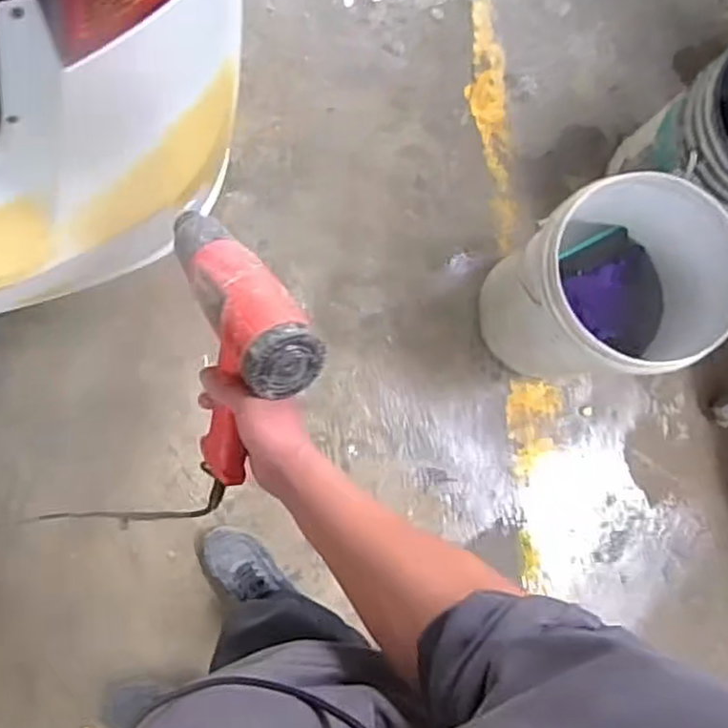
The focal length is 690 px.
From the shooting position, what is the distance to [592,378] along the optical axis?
1563 millimetres

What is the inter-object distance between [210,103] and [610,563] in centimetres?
122.9

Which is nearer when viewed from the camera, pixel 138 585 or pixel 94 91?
pixel 94 91

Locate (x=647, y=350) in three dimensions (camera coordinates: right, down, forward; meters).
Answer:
(0.513, -0.024, 1.428)

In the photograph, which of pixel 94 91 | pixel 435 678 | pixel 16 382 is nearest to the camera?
pixel 435 678

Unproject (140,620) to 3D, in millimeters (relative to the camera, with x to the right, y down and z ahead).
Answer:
(-443, 500, 1273)

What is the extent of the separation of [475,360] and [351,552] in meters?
1.07

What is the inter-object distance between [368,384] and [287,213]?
417mm

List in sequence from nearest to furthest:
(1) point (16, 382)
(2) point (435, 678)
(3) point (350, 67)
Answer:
1. (2) point (435, 678)
2. (1) point (16, 382)
3. (3) point (350, 67)

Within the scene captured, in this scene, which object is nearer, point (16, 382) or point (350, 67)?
point (16, 382)

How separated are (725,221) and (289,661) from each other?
103.1 centimetres

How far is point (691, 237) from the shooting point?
1268 millimetres

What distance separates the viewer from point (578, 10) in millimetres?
1598

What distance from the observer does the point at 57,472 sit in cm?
126.1

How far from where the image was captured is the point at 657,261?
1366mm

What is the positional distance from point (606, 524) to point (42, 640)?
1.16 meters

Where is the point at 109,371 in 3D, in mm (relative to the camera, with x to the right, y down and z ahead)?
(-498, 16, 1250)

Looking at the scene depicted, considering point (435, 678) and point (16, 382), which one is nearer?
point (435, 678)

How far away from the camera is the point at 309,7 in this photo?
150.5 cm

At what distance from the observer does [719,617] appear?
1545mm

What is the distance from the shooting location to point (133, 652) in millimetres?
1258

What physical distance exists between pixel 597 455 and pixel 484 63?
0.89 m

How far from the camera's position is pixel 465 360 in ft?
4.98
